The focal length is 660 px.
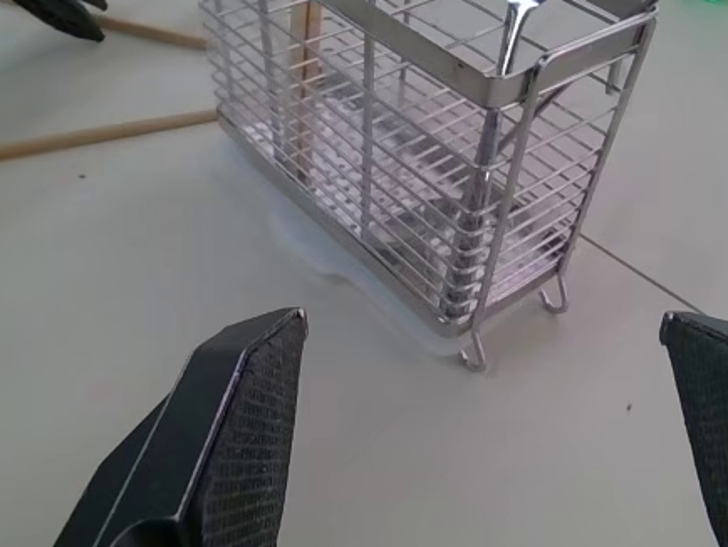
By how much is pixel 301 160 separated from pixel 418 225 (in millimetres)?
78

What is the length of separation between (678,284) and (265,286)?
0.207m

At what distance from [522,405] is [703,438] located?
0.650 ft

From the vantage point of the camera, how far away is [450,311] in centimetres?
28.7

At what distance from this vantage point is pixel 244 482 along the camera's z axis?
0.233 ft

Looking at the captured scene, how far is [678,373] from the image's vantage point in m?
0.094

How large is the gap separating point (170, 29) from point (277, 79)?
0.668 ft

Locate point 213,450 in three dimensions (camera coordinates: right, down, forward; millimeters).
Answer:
(-14, 17, 64)

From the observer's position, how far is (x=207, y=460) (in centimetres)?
6.2

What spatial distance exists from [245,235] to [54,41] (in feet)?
0.798

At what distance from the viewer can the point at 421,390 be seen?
0.929 ft

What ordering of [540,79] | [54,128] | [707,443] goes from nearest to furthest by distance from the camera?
[707,443]
[540,79]
[54,128]

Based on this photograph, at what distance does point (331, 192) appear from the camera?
13.37 inches

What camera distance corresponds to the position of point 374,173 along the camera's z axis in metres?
0.293

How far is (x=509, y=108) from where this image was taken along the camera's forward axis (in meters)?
0.205

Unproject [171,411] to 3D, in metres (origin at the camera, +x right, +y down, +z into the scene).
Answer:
(-0.020, 0.014, 0.068)

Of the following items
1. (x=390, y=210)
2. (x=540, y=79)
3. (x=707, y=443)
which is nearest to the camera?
(x=707, y=443)

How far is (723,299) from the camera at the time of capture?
0.324 metres

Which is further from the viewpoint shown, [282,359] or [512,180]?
[512,180]

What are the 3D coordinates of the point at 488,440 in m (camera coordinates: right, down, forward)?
(0.051, 0.068, 0.267)

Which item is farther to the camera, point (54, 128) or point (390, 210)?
point (54, 128)

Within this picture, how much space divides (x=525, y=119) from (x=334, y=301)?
0.138 metres
